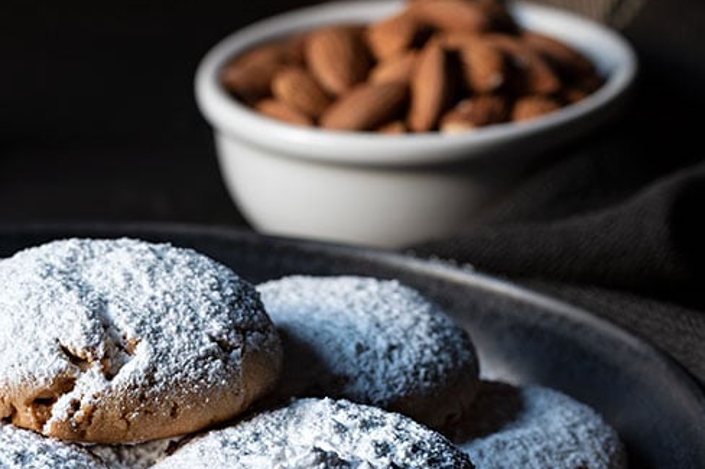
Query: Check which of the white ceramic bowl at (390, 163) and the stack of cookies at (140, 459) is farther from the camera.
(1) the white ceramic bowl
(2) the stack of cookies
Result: (1)
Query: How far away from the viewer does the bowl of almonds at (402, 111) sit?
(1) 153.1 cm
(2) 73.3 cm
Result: (2)
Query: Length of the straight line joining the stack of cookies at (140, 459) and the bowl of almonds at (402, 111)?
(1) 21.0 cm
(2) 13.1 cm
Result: (1)
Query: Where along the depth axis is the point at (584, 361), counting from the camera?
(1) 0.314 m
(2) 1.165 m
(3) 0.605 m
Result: (3)
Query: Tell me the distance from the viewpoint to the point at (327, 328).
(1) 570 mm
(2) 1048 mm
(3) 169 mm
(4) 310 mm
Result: (1)
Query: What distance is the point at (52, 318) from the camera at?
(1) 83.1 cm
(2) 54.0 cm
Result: (2)
